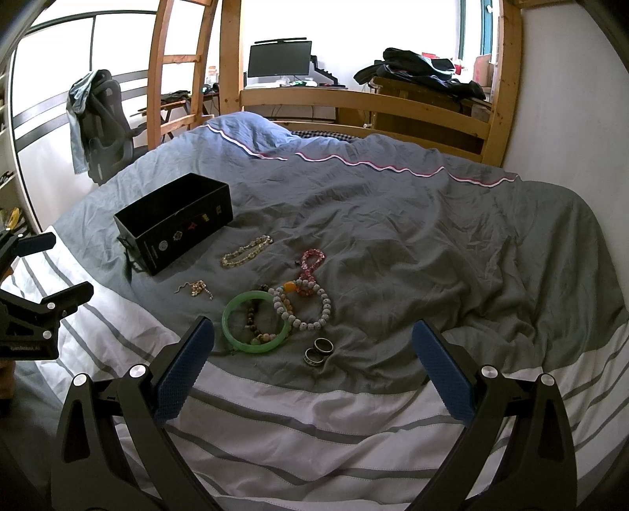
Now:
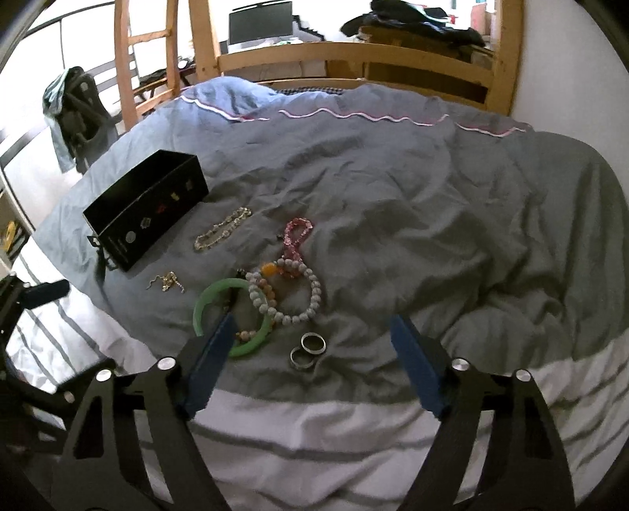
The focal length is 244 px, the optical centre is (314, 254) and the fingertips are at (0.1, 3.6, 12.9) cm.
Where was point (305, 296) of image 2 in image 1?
[317, 309]
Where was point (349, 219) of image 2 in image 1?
[355, 253]
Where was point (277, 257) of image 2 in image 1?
[295, 278]
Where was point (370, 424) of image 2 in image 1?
[368, 409]
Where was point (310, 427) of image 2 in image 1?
[319, 410]
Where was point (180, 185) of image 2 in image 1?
[211, 208]
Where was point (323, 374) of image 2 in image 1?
[330, 370]
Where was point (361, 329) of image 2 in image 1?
[361, 337]
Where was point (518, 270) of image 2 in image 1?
[493, 299]
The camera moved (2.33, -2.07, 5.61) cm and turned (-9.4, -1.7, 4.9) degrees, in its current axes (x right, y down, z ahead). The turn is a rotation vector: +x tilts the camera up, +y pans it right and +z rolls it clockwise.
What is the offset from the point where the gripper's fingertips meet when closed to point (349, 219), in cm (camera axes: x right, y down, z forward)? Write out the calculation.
In image 1: (355, 253)
Lens distortion: small
With the camera's turn undone = (355, 253) rotated by (9.4, 1.7, -4.9) degrees = (361, 209)
Parallax in x = 361 - 349 = 12 px
Pixels from centre = 361 - 314 = 47 px
Depth = (focal length · move right - pixels from centre · move ahead) / parallax = (244 · 2.33 - 47 · 5.61) / 12 = (568.52 - 263.67) / 12 = 304.85 / 12 = 25.4 cm
Right of the camera = (x - centre x) · depth / focal length = (349 - 314) · 25.4 / 244 = 3.6 cm
Down from the camera = (y - centre y) · depth / focal length = (219 - 254) · 25.4 / 244 = -3.6 cm
Offset = (right, down, depth) - fingertips = (3.6, -3.6, 25.4) - (0.1, 3.6, 12.9) = (3.5, -7.2, 12.5) cm
Is that point where the fingertips would close? no
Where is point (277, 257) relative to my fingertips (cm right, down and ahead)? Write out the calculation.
In image 1: (295, 278)
Lens distortion: small
With the camera's turn undone = (295, 278) rotated by (9.4, 1.7, -4.9) degrees = (303, 239)
Parallax in x = 303 - 277 = 26 px
Pixels from centre = 303 - 314 = -11 px
Depth = (focal length · move right - pixels from centre · move ahead) / parallax = (244 · 2.33 - (-11) · 5.61) / 26 = (568.52 - (-61.71)) / 26 = 630.23 / 26 = 24.2 cm
Right of the camera = (x - centre x) · depth / focal length = (277 - 314) · 24.2 / 244 = -3.7 cm
Down from the camera = (y - centre y) · depth / focal length = (257 - 254) · 24.2 / 244 = 0.3 cm
Offset = (right, down, depth) - fingertips = (-3.7, 0.3, 24.2) - (0.1, 3.6, 12.9) = (-3.8, -3.3, 11.3) cm
Is that point where the fingertips would close? no
